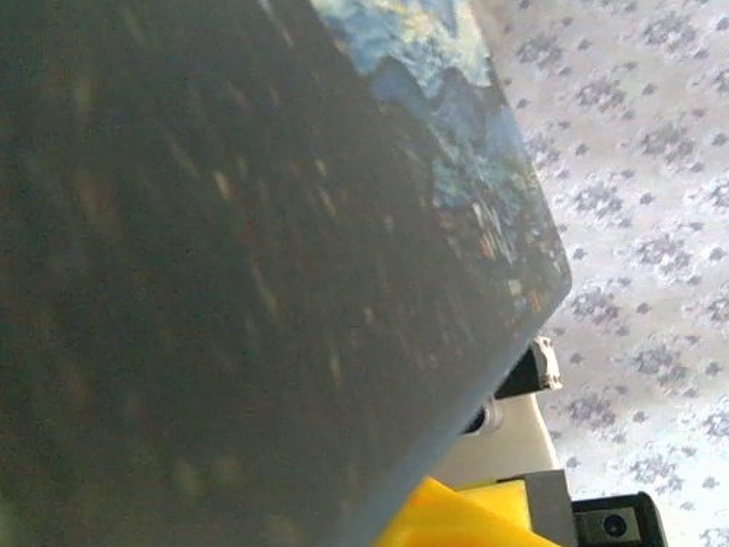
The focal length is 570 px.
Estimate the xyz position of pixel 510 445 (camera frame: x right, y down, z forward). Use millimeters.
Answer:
(47, 56, 185)

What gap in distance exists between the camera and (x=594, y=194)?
0.645m

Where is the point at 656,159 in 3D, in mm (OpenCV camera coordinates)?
(309, -121, 622)

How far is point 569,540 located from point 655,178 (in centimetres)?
57.5

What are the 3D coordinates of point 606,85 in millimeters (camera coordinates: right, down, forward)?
(265, -207, 645)

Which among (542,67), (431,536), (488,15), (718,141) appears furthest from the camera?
(542,67)

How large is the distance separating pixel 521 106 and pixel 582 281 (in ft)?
0.704

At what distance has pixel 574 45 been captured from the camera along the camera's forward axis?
2.165ft

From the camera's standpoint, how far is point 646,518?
0.529ft

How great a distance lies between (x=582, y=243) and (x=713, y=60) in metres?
0.222

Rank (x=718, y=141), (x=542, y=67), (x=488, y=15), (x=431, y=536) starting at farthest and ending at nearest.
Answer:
(x=542, y=67)
(x=718, y=141)
(x=488, y=15)
(x=431, y=536)

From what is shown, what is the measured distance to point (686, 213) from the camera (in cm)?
60.9

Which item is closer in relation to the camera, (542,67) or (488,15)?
(488,15)

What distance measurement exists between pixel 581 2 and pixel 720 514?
56.4cm

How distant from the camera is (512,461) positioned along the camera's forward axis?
0.184 m

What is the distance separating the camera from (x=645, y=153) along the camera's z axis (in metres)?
0.626

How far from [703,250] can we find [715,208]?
0.044 meters

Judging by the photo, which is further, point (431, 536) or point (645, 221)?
point (645, 221)

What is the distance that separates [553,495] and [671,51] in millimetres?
629

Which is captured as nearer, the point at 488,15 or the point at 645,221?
the point at 488,15

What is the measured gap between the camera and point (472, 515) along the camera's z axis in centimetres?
7.4

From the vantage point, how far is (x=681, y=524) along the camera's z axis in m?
0.595

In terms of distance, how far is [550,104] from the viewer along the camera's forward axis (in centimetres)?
66.7
